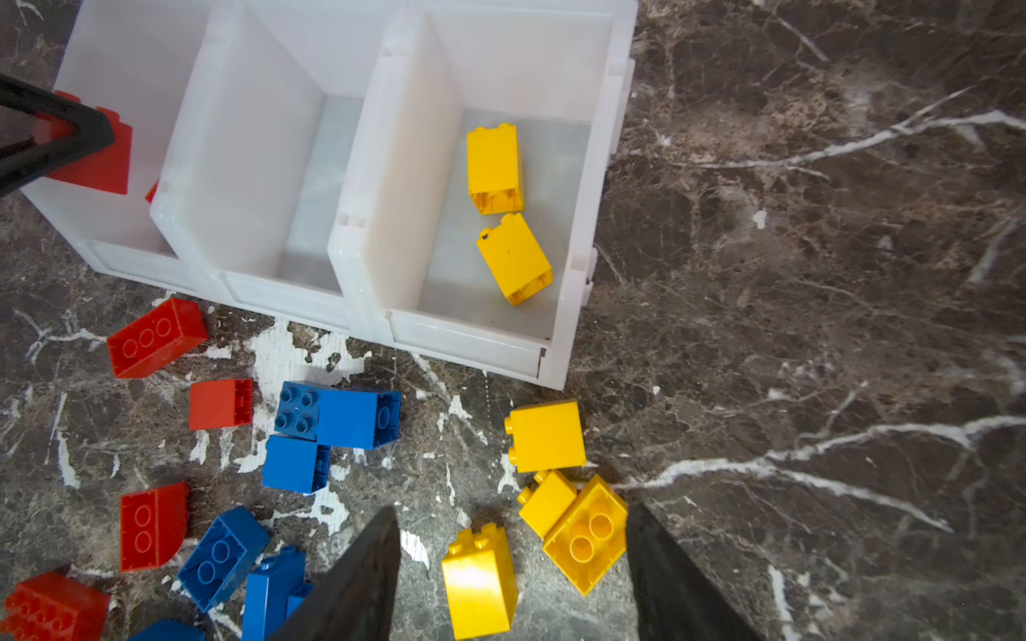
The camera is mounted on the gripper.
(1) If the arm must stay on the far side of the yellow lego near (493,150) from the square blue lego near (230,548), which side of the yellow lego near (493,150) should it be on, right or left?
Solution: Right
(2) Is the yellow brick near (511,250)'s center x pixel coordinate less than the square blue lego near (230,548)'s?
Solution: No
